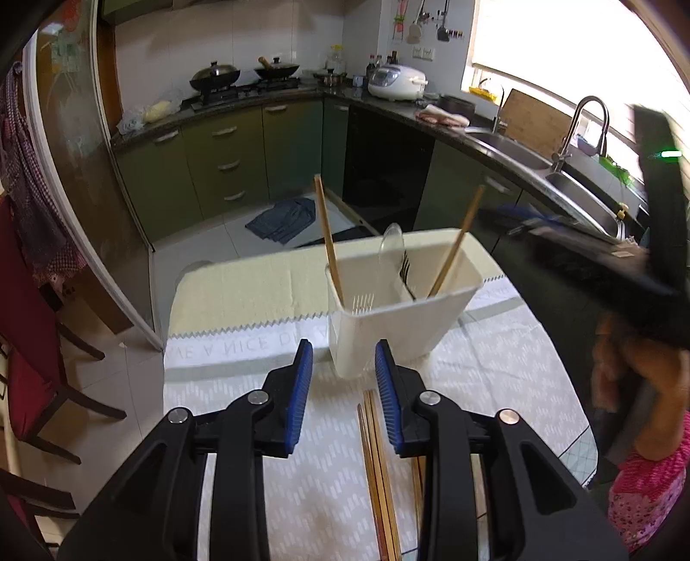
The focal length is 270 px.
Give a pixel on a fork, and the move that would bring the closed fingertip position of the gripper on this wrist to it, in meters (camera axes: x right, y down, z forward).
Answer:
(405, 269), offset (0.062, -0.048, 0.125)

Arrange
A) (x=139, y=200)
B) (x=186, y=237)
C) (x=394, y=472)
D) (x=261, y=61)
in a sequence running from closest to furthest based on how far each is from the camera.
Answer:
(x=394, y=472)
(x=261, y=61)
(x=139, y=200)
(x=186, y=237)

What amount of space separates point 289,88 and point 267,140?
1.349ft

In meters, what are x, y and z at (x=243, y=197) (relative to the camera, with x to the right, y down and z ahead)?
(-0.652, -0.560, 1.587)

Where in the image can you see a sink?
(578, 190)

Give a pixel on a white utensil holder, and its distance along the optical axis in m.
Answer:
(401,319), 0.222 m

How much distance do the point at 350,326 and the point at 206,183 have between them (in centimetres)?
154.8

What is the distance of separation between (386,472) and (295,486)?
0.10 meters

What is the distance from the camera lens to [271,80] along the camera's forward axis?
1.31 meters

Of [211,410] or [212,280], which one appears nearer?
[211,410]

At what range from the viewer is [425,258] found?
0.26m

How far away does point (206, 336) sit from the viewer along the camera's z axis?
0.34 meters

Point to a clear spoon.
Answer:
(390, 250)

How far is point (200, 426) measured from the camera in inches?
2.68

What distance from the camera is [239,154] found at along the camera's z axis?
1349 mm

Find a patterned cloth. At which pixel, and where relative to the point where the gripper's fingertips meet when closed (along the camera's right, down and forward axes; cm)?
[276, 336], offset (-9.1, 3.9, 22.2)

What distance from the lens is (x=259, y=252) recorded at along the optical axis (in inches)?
58.93

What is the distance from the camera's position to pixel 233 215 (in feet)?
5.38

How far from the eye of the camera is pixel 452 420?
2.64 inches

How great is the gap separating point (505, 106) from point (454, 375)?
136.2 centimetres

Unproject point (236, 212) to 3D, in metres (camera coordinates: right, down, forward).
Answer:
(-0.710, -0.477, 1.639)

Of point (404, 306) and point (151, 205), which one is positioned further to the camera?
point (151, 205)
